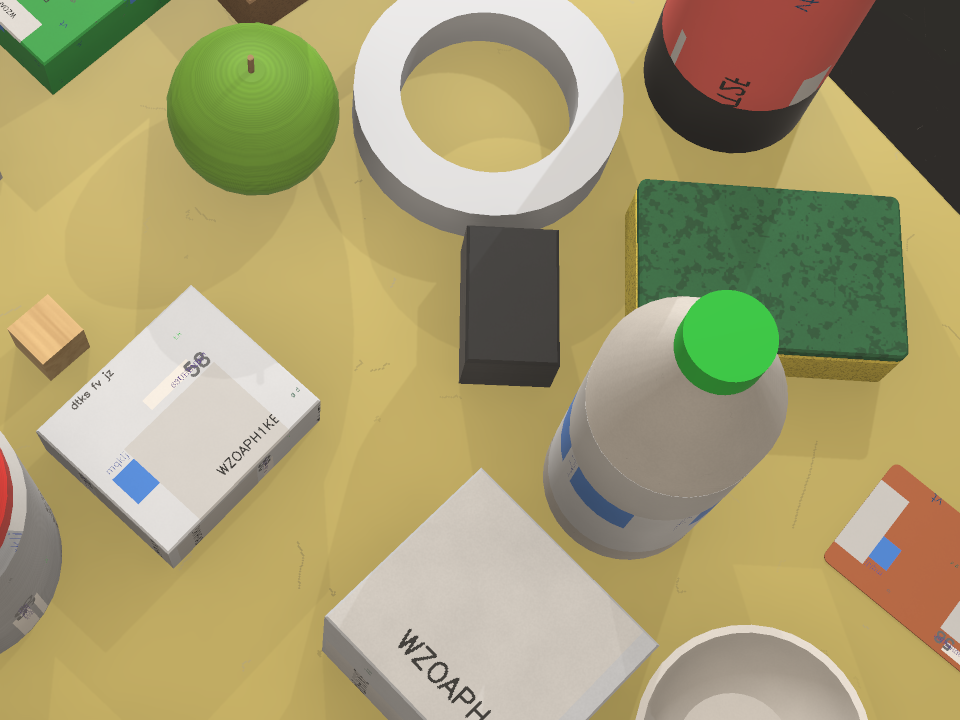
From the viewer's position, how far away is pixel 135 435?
0.61 metres

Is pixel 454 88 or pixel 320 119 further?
pixel 454 88

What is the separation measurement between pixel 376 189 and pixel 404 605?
0.21 meters

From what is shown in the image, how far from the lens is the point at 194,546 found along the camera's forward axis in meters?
0.62

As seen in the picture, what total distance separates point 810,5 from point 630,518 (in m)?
0.20

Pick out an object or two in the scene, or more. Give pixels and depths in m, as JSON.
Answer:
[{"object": "bottle", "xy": [666, 422], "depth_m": 0.512}]

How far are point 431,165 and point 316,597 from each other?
18.3 centimetres

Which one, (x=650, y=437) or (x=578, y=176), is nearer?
(x=650, y=437)

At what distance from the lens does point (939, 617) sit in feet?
2.11

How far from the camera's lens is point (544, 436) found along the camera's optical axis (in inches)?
25.69

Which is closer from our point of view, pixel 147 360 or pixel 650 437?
pixel 650 437

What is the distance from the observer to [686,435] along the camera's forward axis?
0.51 m

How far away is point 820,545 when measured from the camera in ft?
2.13

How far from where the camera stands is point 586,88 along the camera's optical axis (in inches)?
26.75

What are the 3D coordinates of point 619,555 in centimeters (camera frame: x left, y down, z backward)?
(-5.5, 7.8, -63.2)

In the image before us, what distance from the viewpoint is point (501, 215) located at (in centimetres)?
65.6

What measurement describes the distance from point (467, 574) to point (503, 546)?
0.053ft

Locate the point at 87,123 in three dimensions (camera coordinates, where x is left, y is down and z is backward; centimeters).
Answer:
(16.7, -10.0, -67.6)
